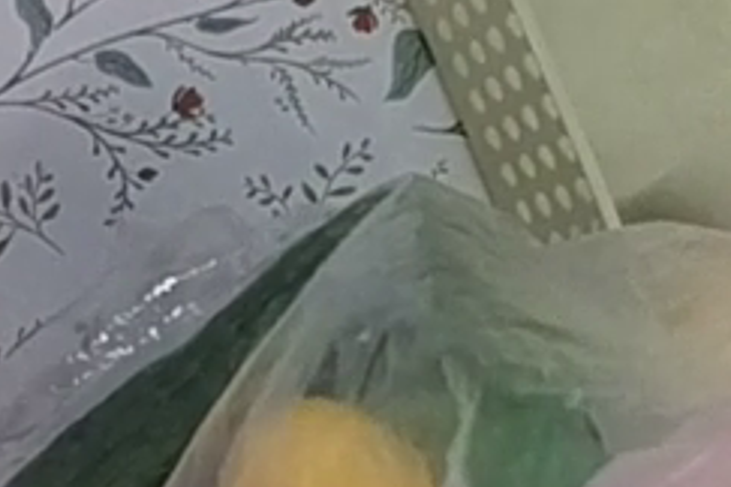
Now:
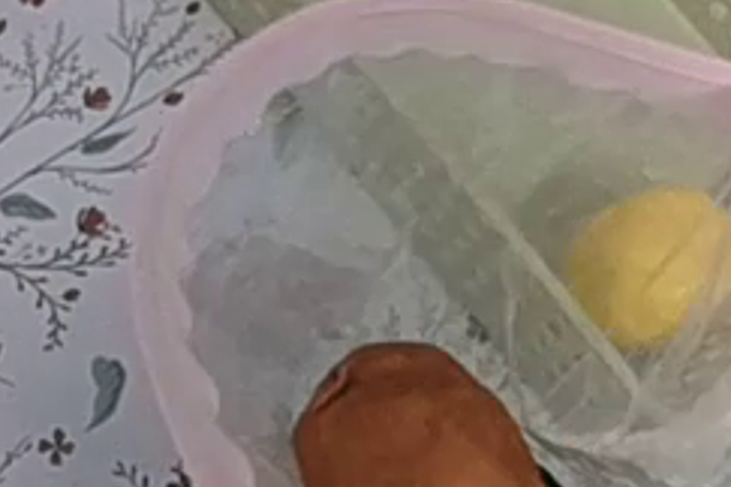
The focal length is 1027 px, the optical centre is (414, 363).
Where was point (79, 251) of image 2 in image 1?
[167, 130]
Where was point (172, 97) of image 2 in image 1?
out of view
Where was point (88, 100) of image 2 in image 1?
out of view
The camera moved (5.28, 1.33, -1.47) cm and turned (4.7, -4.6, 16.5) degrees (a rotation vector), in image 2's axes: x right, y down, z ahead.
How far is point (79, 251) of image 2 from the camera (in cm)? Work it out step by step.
Match in image 1: (167, 130)
Lens distortion: too large to triangulate
Depth ≈ 37.5 cm
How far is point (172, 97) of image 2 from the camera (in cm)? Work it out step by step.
Match in image 1: out of view, so can't triangulate
Depth ≈ 39.9 cm
